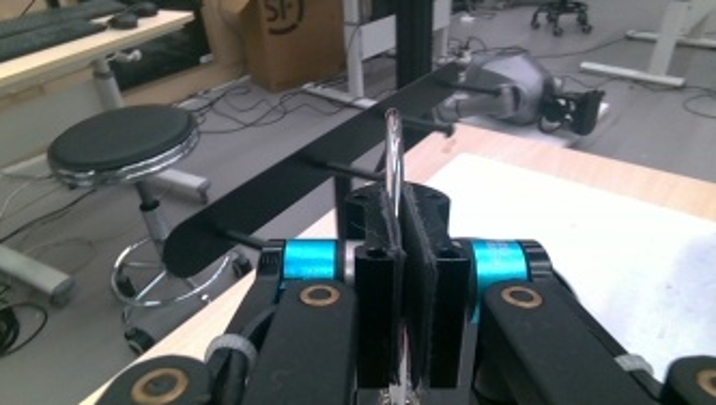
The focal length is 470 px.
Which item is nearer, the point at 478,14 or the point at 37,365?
the point at 37,365

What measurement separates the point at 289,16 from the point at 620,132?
5.367 feet

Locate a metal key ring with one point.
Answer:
[394, 160]

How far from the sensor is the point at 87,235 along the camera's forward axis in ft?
5.151

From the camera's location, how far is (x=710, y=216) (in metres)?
0.482

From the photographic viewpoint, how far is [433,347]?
0.083 metres

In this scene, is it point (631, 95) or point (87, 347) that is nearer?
point (87, 347)

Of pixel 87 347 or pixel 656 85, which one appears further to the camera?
pixel 656 85

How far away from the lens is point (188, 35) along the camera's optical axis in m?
2.475

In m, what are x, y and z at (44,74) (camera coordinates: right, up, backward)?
(-0.735, 0.299, -1.087)

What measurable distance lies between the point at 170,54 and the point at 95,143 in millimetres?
1675

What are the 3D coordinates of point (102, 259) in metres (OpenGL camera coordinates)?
(-0.812, -0.181, -1.458)

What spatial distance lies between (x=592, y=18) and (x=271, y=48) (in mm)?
2323

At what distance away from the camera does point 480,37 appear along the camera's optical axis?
3086 mm

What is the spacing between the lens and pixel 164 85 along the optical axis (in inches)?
95.87

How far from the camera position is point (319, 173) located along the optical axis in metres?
0.236

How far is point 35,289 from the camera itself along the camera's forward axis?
4.442 feet

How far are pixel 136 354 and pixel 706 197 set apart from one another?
3.912 feet
